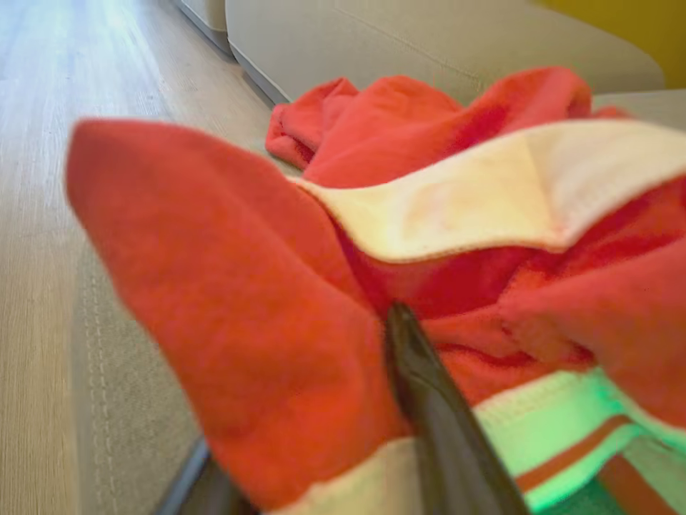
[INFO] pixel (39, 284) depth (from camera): 22.8in.
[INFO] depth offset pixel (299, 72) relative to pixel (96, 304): 26.2in.
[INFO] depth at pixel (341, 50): 25.7in.
